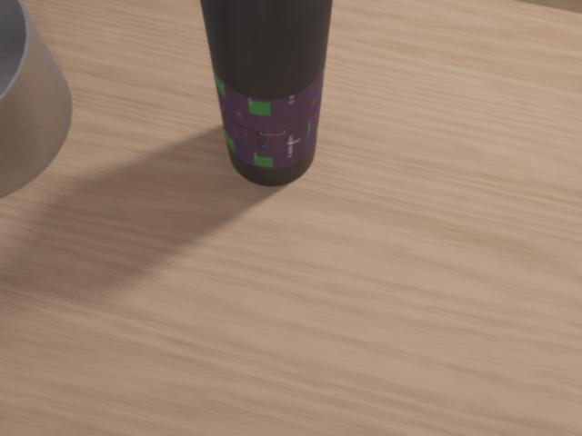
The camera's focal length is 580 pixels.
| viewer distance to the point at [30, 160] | 54 centimeters |
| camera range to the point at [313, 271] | 53 centimeters |
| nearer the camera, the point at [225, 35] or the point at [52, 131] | the point at [225, 35] |
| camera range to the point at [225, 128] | 51 centimeters |
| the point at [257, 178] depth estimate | 55 centimeters |
